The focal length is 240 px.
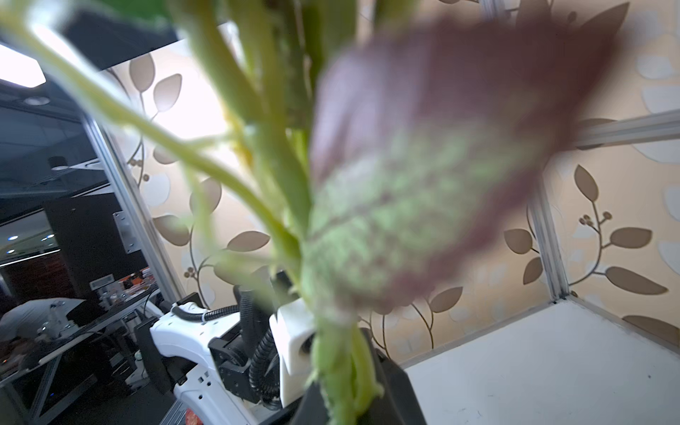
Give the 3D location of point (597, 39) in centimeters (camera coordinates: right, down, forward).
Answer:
(46.6, -29.2, 43.9)

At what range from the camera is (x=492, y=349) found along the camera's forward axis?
2.004ft

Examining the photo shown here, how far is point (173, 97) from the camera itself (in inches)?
23.88

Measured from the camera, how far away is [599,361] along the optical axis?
487mm

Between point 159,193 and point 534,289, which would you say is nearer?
point 159,193

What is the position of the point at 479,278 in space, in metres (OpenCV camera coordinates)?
(0.409, 0.200, 0.726)

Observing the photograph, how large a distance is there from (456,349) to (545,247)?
39.1 centimetres

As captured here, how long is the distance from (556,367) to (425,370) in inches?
11.13

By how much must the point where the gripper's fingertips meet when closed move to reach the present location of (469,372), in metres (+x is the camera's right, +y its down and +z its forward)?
(0.302, 0.322, 0.485)

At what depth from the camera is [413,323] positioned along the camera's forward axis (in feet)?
2.41

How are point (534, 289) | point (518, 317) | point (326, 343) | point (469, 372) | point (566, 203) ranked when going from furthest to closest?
1. point (534, 289)
2. point (518, 317)
3. point (566, 203)
4. point (469, 372)
5. point (326, 343)

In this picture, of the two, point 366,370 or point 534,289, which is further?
point 534,289

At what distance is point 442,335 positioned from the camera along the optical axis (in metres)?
0.74

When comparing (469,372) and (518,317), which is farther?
(518,317)

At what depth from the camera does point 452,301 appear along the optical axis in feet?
2.40

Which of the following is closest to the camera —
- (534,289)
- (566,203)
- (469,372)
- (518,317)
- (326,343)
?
(326,343)

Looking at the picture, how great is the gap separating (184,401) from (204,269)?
33.6cm

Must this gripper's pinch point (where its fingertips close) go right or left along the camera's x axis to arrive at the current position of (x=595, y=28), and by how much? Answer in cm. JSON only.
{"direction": "right", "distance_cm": 45.9}

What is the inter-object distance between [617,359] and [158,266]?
42.11 inches

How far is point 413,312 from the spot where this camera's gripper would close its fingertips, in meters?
0.71

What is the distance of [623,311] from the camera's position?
572 mm

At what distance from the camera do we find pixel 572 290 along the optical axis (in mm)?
697

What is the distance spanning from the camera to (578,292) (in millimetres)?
681

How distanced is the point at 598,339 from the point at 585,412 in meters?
0.19

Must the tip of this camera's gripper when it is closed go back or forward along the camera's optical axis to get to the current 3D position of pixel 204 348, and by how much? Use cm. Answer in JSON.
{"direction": "forward", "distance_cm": 23.1}

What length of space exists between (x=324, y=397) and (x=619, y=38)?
68.6 cm

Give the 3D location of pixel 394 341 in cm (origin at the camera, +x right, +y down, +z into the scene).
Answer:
(15.2, 38.5, 73.8)
